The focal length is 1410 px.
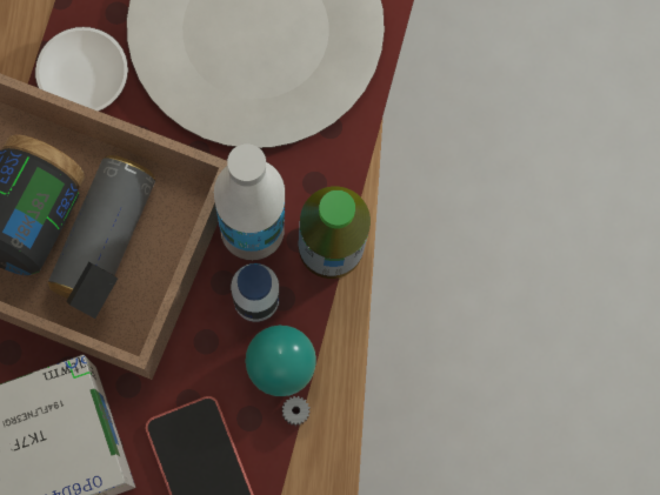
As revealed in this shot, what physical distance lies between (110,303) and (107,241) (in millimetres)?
69

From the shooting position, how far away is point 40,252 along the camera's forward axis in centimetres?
124.0

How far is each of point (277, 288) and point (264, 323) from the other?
69 millimetres

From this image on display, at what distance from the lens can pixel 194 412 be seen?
1.274 metres

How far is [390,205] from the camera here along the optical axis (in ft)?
6.888

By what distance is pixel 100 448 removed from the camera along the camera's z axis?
1.187 meters

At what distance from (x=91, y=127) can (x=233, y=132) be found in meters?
0.134

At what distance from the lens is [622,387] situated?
2.054 meters

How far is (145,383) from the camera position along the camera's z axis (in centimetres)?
128.6

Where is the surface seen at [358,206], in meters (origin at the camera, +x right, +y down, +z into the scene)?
(0.024, -0.035, 1.201)

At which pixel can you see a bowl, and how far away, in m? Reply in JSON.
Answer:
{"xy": [82, 67], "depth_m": 1.344}

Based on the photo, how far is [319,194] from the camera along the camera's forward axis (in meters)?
1.209

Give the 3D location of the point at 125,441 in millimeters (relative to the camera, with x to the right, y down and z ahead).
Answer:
(-186, 176, 1275)

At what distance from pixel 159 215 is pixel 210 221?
74 millimetres

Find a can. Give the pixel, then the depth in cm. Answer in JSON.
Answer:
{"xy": [104, 221], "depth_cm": 126.0}

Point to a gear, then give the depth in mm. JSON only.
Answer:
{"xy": [298, 405], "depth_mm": 1267}

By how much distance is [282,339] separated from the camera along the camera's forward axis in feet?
4.066
